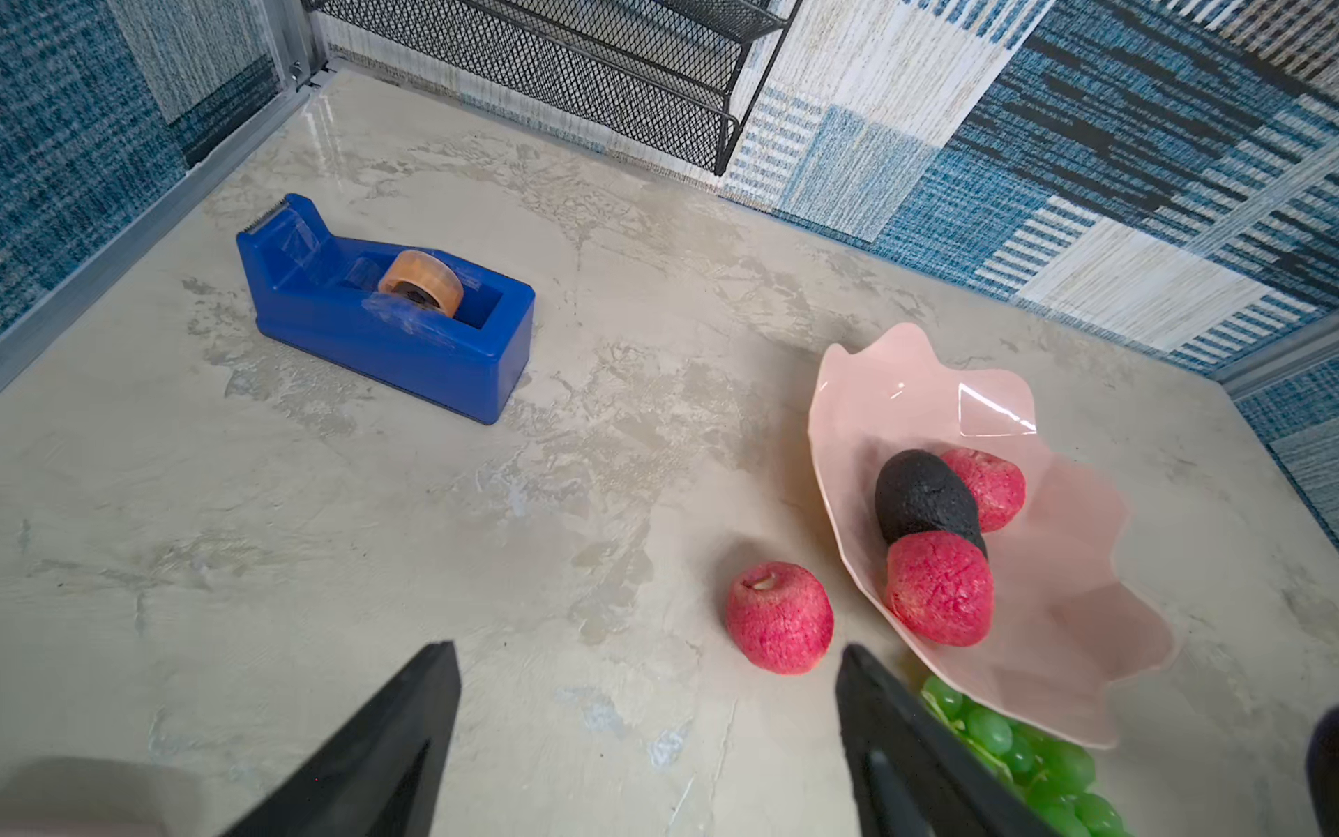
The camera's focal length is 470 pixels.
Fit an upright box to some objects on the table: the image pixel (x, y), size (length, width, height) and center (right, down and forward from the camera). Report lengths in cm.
1. blue tape dispenser: [314, 291]; [14.8, 5.8, 6.7]; [-15.7, -5.2, 26.8] cm

